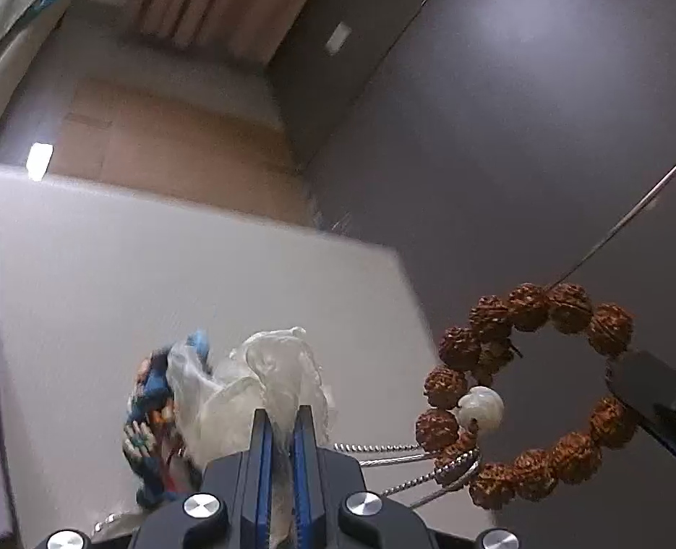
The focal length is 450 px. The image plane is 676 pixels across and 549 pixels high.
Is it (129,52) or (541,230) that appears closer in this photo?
(541,230)

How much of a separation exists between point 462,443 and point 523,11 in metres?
0.869

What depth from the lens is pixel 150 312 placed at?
0.220m

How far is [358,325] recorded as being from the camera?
0.306m

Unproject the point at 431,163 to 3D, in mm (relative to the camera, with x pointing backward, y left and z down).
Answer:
(-876, -195, -225)

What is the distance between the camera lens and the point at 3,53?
536mm

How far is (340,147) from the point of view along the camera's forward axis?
116.0cm

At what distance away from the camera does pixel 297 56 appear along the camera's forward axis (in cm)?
145.8

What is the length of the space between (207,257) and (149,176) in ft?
2.601

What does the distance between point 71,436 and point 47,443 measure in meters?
0.012

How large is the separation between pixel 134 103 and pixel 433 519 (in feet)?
4.087

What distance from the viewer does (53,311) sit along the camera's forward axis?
18.5cm

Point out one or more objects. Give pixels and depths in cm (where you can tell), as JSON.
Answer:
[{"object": "silver chain", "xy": [394, 461]}, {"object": "grey wardrobe", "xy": [536, 63], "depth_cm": 68.2}, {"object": "crumpled clear plastic bag", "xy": [254, 388]}, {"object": "single pale bead", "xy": [482, 406], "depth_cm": 15.1}, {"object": "brown seed-bead bracelet", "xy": [529, 392]}, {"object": "white table", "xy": [110, 273], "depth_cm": 21.9}]

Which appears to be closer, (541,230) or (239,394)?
(239,394)

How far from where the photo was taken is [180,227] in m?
0.270

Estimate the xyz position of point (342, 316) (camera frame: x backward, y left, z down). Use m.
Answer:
(-0.303, -0.003, 0.029)

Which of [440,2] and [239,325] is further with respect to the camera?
[440,2]

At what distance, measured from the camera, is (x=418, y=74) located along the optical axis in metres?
0.945
